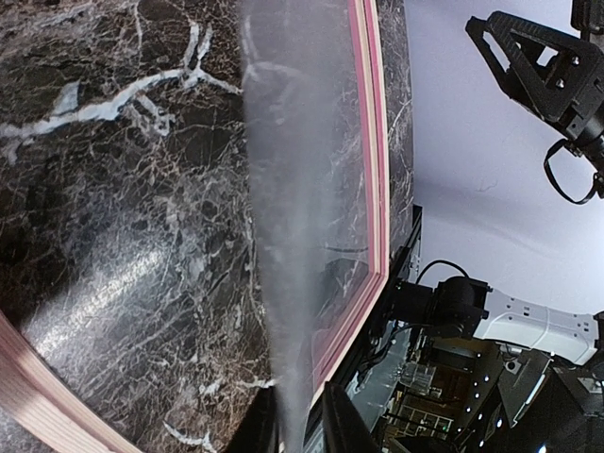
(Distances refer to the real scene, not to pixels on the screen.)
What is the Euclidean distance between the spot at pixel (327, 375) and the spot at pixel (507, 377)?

Around 89.0 cm.

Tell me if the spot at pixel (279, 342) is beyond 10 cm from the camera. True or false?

True.

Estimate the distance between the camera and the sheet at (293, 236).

Around 22.0 cm.

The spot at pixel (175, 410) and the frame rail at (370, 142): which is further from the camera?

The frame rail at (370, 142).

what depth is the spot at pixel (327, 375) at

Around 28.2 cm.

